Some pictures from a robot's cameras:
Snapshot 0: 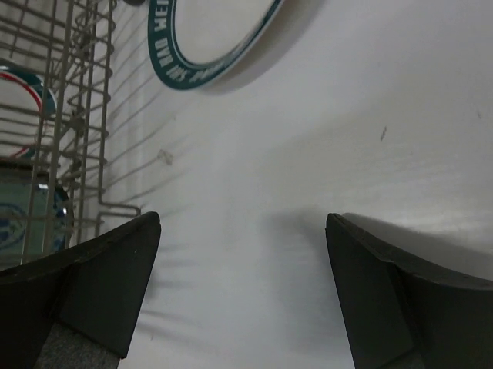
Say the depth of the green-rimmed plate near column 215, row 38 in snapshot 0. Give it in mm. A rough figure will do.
232 mm
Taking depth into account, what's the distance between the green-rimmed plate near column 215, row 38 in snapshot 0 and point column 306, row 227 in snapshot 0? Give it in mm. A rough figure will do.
165 mm
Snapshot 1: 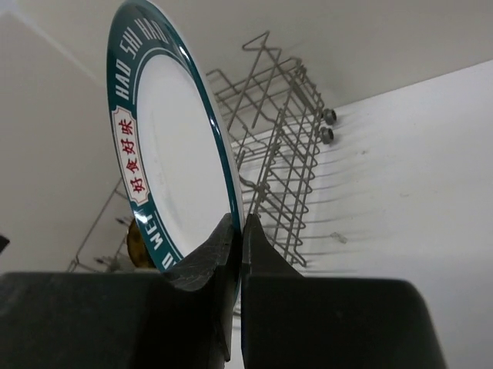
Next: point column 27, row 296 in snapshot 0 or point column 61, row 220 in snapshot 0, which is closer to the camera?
Point column 27, row 296 in snapshot 0
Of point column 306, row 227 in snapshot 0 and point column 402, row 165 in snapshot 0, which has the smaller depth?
Point column 402, row 165 in snapshot 0
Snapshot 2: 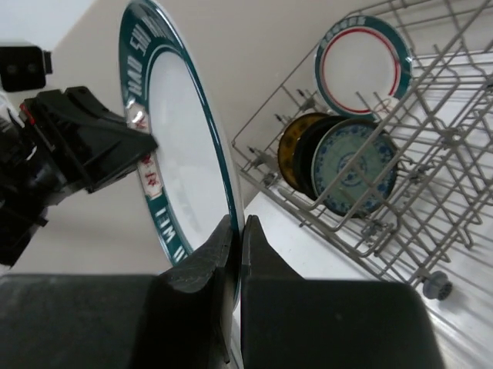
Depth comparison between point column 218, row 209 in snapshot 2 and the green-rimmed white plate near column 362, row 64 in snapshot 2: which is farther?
The green-rimmed white plate near column 362, row 64 in snapshot 2
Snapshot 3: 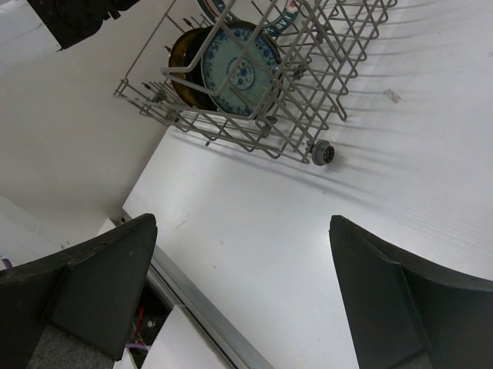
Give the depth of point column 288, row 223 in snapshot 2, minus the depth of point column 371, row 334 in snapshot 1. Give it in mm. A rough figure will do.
618 mm
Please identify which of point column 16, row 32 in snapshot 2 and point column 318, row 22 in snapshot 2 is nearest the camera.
Point column 16, row 32 in snapshot 2
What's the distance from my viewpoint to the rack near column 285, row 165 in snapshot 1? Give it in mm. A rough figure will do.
622 mm
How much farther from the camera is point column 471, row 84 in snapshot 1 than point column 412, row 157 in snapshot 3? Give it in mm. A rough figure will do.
124 mm
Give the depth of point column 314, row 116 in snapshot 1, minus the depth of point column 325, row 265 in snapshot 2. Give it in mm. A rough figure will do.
90 mm
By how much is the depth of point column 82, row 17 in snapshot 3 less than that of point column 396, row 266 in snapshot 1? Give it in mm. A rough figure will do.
65 mm
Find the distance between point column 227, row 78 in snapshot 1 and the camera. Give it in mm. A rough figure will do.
647 mm
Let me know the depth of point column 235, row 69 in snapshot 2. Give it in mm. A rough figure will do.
691 mm
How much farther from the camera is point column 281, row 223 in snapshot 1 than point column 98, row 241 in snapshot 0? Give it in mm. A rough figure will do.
418 mm
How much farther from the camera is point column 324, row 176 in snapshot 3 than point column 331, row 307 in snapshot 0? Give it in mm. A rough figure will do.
286 mm
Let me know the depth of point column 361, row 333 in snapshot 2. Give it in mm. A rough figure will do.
30 mm
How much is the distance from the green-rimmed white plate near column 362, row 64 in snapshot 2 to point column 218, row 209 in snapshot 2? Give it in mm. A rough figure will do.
510 mm
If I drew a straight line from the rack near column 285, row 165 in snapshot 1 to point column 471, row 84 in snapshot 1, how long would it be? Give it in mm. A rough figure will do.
342 mm
